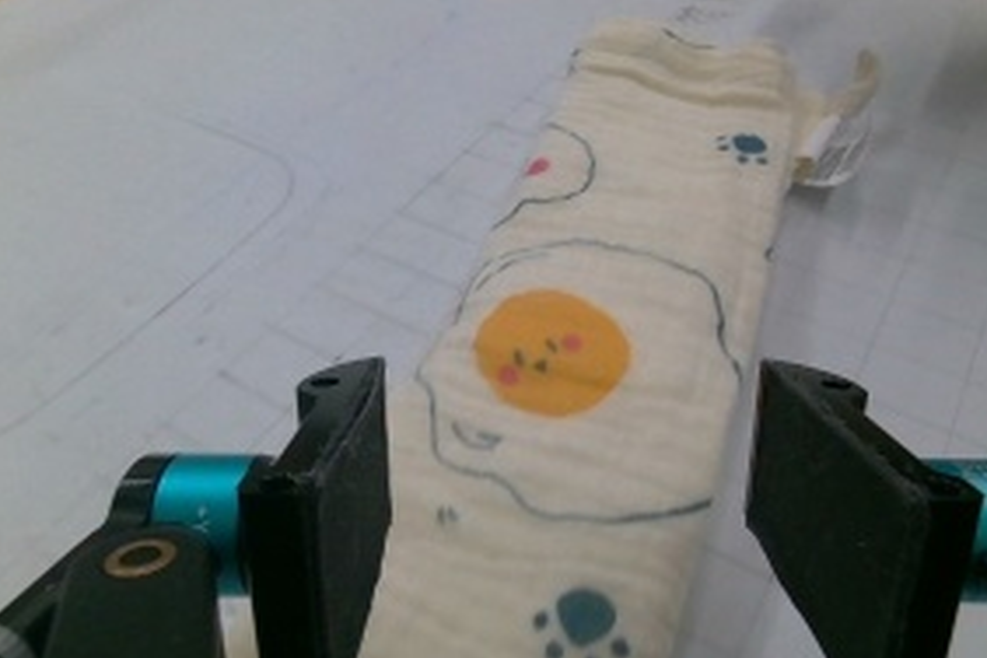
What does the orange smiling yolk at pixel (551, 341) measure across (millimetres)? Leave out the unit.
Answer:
34
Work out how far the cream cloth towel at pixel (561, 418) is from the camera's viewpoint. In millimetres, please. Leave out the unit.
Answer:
159
